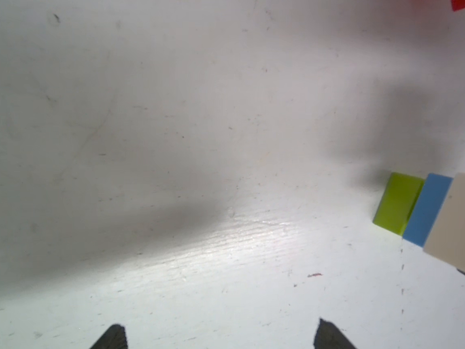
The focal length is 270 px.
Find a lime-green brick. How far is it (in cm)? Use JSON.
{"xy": [404, 186], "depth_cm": 15.2}
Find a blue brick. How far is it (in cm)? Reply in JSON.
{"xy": [431, 199], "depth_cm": 13.5}
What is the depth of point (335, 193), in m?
0.152
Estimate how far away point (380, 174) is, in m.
0.158
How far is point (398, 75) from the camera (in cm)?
14.6
